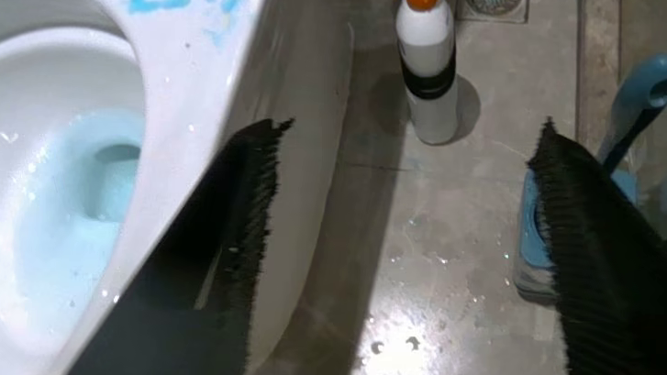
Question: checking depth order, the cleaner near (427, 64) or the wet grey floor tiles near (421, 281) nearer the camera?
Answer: the cleaner

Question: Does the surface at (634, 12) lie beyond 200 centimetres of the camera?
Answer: no

